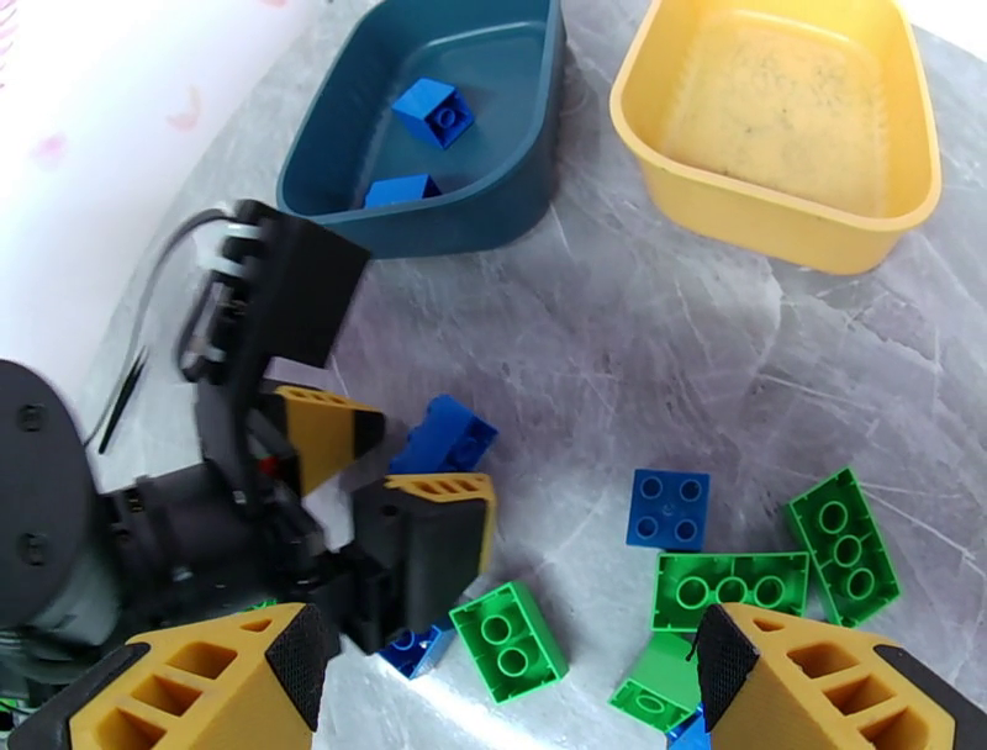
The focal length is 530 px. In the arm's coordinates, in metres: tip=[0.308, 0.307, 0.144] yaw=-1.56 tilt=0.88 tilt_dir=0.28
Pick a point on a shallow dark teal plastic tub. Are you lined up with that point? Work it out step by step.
Shallow dark teal plastic tub: pixel (495, 204)
Spot straight below the gripper: (608, 593)
Gap right in the image ~ -0.034 m
Gap up in the image ~ 0.174 m
Image right, in the arm's axes = (cos(yaw), sin(yaw)) = (cos(-1.56), sin(-1.56)) = (0.011, -1.000)
Image up, in the arm's axes = (-sin(yaw), cos(yaw)) = (1.000, 0.011)
Move = gap right * image right + gap up * image up = -0.034 * (0.011, -1.000) + 0.174 * (1.000, 0.011) = (0.174, 0.036) m
Target = tip + move = (0.308, 0.307) + (0.174, 0.036) = (0.482, 0.343) m
Length of the move = sqrt(0.174**2 + 0.036**2) = 0.178 m
Lined up (within 0.02 m)? 0.178 >= 0.02, so no
